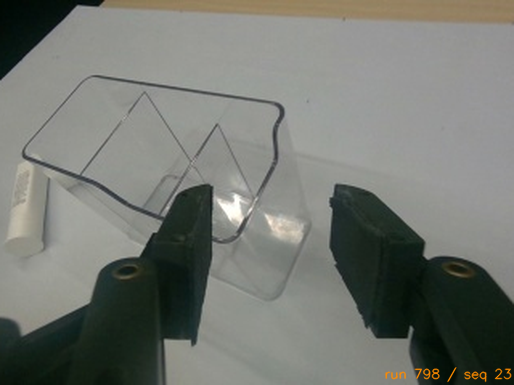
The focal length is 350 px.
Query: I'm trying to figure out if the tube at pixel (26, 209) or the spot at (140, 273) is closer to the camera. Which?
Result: the spot at (140, 273)
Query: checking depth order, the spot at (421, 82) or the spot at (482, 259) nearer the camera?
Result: the spot at (482, 259)
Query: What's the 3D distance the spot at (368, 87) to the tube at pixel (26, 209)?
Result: 0.296 m
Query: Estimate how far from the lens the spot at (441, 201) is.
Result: 0.216 m
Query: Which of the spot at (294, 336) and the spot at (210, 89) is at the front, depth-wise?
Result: the spot at (294, 336)
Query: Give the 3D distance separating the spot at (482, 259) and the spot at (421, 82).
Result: 0.143 m
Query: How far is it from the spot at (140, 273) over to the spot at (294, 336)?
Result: 0.148 m
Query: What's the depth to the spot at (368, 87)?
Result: 0.282 m
